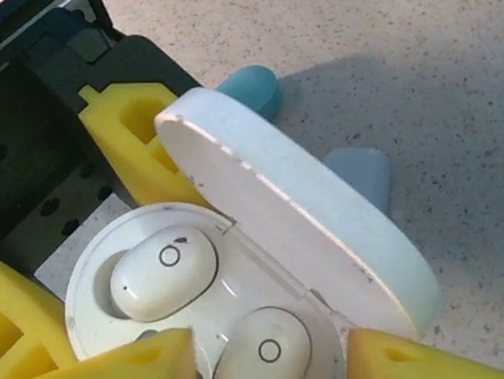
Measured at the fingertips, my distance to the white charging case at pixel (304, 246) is 2.2 centimeters.
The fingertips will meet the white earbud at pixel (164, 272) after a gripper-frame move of 2.0 centimeters to the left, 0.9 centimeters up and 1.2 centimeters forward.
